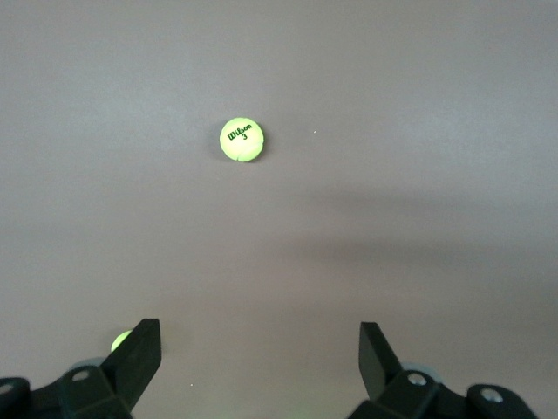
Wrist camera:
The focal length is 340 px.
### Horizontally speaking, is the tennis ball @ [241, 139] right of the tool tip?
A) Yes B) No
B

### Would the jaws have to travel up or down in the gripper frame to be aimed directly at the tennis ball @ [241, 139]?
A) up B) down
A

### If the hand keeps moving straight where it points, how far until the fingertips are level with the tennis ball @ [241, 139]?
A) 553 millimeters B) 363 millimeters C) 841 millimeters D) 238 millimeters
B

